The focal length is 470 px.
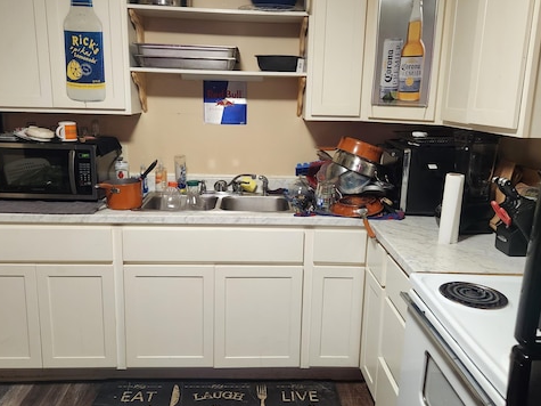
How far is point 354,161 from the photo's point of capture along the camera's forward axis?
2180 millimetres

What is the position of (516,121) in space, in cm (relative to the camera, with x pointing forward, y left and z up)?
(152, -81, 27)

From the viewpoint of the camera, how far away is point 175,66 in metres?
2.32

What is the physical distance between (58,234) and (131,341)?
2.01ft

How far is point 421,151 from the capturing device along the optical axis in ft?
6.97

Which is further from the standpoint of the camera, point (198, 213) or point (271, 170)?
point (271, 170)

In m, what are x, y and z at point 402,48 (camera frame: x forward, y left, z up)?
(2.24, -0.64, 0.74)

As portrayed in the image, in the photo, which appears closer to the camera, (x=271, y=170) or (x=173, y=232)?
(x=173, y=232)

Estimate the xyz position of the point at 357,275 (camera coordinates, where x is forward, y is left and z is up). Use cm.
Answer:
(220, -41, -34)

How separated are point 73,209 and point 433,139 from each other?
1.69 metres

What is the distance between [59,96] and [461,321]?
2054mm

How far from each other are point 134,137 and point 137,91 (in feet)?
0.93

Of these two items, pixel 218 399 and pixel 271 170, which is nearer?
pixel 218 399

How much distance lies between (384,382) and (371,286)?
43 cm

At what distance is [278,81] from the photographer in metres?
2.62

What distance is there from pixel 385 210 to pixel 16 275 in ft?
5.71

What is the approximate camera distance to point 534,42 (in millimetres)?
1446

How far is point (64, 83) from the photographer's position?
89.3 inches

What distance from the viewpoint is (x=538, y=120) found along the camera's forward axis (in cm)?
150

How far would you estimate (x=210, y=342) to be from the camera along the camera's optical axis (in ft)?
7.42

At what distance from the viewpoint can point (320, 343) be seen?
7.46 ft
